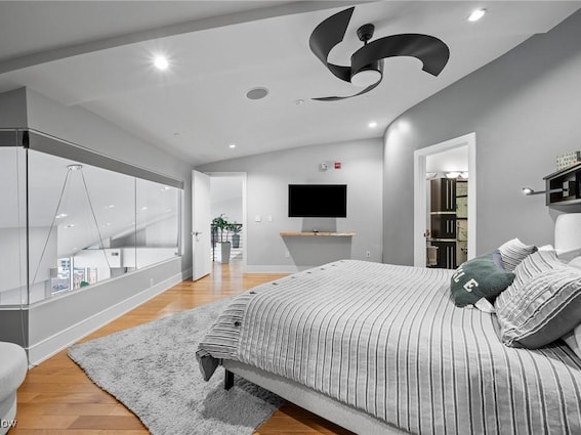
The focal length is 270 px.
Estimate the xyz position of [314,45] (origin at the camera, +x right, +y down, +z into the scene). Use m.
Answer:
(0.16, -1.19, 1.88)

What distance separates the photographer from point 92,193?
2999 millimetres

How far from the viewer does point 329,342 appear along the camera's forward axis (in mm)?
1281

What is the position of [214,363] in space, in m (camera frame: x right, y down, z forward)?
(-0.48, 0.92, 1.70)

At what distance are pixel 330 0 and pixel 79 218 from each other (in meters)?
3.09

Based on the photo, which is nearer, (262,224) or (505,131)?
(505,131)

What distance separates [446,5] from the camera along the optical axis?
6.49 feet

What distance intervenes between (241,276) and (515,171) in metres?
4.51

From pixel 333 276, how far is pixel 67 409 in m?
1.92

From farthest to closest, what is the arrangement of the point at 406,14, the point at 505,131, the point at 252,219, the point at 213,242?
the point at 213,242 > the point at 252,219 > the point at 505,131 > the point at 406,14

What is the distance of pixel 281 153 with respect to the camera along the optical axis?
563 cm

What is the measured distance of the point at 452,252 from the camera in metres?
5.04

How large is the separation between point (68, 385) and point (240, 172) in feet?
14.1

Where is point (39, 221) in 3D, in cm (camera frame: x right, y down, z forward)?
(-215, 3, 231)

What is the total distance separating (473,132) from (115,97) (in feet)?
12.4

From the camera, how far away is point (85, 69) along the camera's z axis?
6.51 feet

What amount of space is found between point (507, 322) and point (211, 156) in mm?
4872

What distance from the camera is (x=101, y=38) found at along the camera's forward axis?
1.79 metres

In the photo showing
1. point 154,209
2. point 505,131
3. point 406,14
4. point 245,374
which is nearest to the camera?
point 245,374

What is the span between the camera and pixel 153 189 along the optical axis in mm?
4170

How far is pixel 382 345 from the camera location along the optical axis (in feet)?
3.82

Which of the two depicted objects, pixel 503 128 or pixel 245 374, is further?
pixel 503 128

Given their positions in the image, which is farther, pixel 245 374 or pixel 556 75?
pixel 556 75
